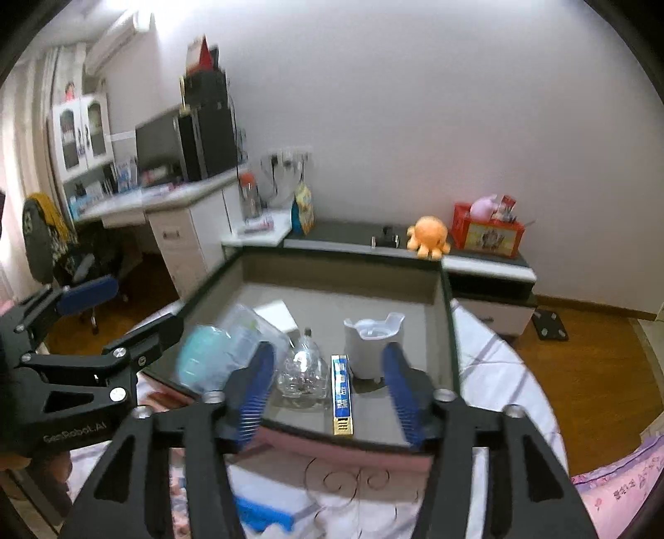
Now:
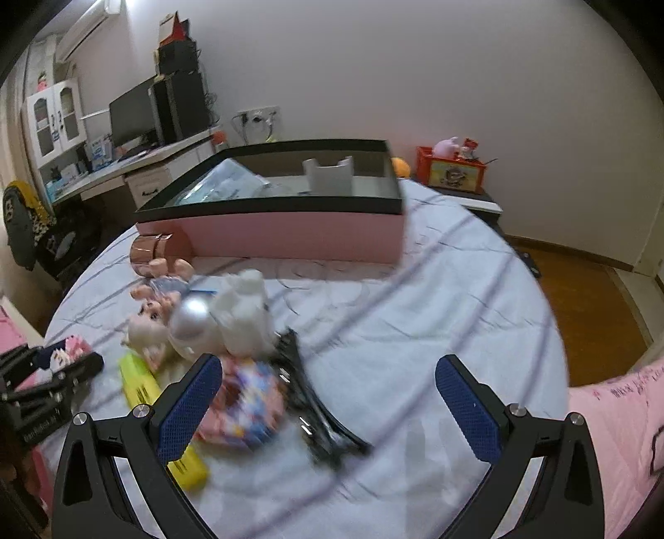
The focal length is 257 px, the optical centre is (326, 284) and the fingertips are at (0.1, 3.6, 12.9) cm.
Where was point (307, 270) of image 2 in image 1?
[339, 483]
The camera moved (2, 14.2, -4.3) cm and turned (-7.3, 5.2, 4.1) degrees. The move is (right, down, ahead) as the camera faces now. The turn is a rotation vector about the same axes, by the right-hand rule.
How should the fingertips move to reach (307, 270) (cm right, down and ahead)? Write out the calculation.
Same point in image 1: (339, 483)
Lens distortion: too large to triangulate
Depth ≈ 21.3 cm
Right of the camera = (x − centre x) × depth / focal length = (307 − 326) × 21.3 / 257 = -1.6 cm
Down from the camera = (y − centre y) × depth / focal length = (270 − 284) × 21.3 / 257 = -1.2 cm
Offset = (right, down, depth) − fingertips = (-1.6, -1.2, 21.3) − (0.1, 3.6, 12.9) = (-1.7, -4.8, 8.4) cm
Between the fingers? no
